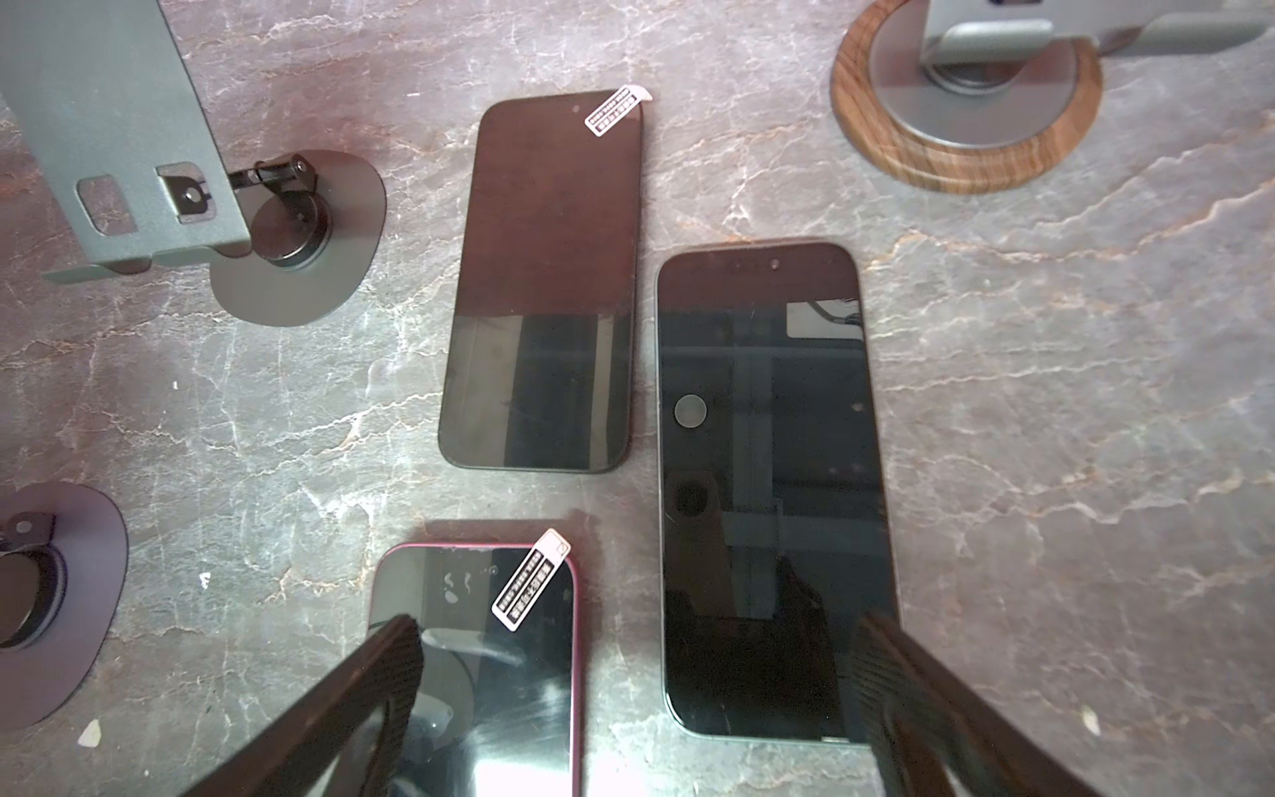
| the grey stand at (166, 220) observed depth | 14.5cm |
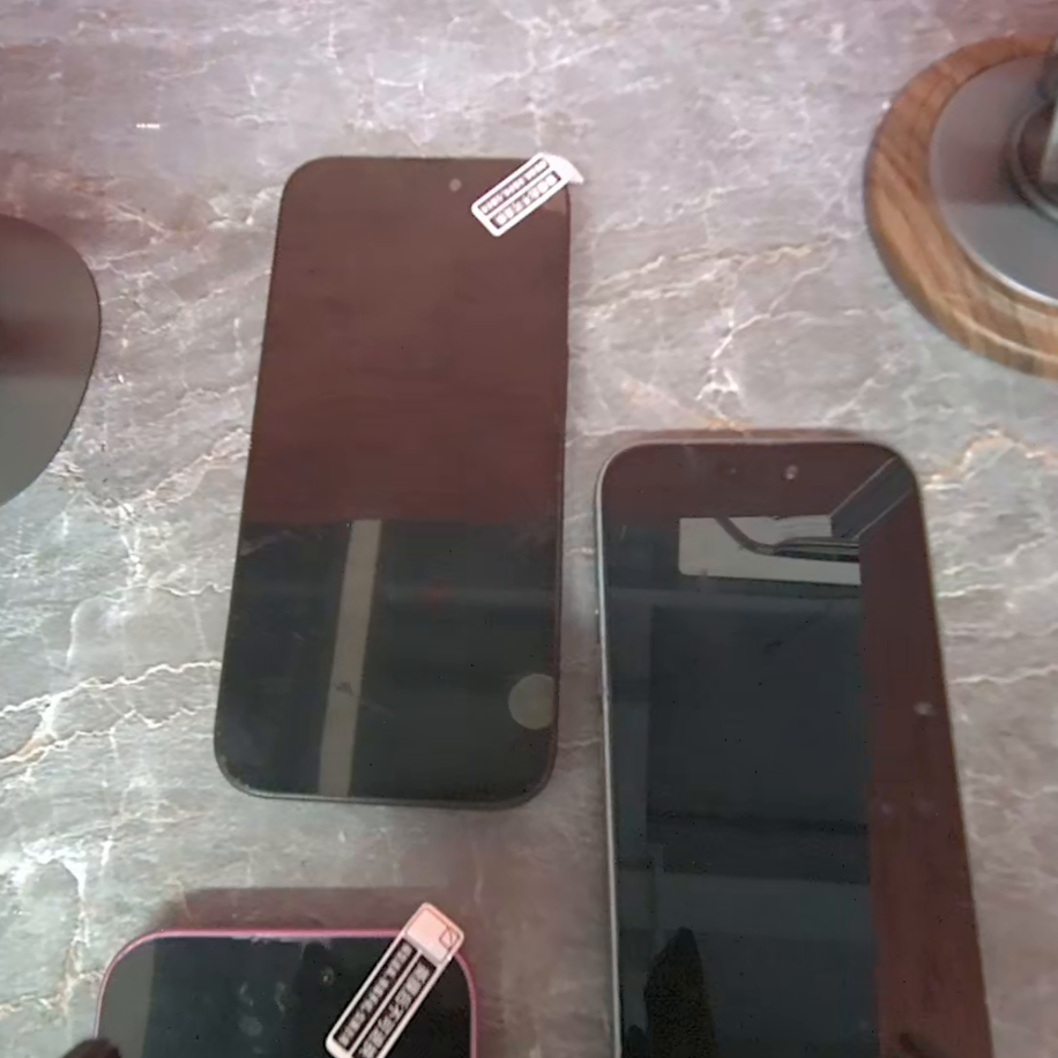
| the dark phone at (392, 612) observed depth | 16.7cm |
